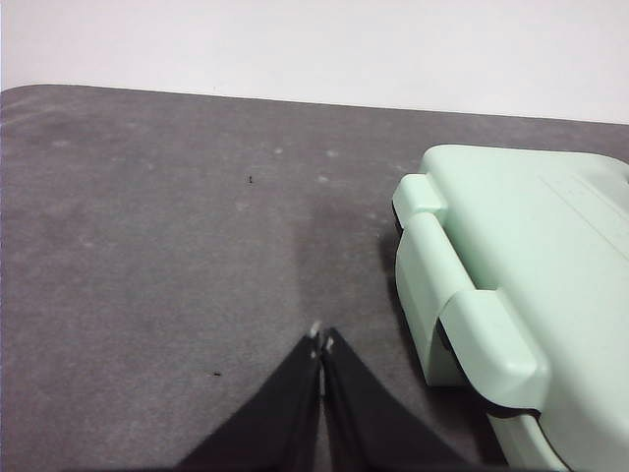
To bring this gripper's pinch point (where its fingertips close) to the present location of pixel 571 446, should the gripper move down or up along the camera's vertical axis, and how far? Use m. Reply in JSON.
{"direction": "down", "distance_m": 0.047}

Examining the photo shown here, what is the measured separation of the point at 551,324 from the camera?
184 millimetres

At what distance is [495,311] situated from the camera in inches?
7.83

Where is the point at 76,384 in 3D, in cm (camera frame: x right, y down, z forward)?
(-13.2, 8.0, 24.1)

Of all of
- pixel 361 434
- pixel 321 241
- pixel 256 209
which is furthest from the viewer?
pixel 256 209

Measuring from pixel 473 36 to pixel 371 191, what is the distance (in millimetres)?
356

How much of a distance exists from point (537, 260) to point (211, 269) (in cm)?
21.7

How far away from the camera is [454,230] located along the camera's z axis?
26.5 centimetres

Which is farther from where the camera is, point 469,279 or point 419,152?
point 419,152

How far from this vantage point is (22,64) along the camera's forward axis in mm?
626

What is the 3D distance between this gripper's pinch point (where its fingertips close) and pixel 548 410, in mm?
107

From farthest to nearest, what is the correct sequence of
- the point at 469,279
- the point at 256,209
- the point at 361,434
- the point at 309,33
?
the point at 309,33
the point at 256,209
the point at 469,279
the point at 361,434

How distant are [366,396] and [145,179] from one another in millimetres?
403

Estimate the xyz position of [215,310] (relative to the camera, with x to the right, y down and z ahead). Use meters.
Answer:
(-0.070, 0.049, 0.296)

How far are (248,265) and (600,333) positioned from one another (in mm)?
232

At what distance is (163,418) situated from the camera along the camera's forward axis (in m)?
0.230

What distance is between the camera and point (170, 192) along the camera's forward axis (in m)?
0.418

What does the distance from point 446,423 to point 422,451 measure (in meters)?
0.194

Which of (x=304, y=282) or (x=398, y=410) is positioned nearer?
(x=398, y=410)

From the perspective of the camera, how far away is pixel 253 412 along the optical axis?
0.079m

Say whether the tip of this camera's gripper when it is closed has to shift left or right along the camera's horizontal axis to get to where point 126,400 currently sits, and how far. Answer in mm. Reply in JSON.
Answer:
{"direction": "left", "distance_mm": 104}

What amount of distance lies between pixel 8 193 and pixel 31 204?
31 millimetres

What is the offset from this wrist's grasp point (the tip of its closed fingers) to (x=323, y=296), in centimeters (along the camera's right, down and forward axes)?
(0.0, 1.3, 19.5)

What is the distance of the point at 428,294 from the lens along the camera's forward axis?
0.240 m

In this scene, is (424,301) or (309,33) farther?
(309,33)

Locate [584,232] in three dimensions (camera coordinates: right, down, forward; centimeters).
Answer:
(14.4, -0.2, 24.6)

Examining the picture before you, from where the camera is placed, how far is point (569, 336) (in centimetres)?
17.7
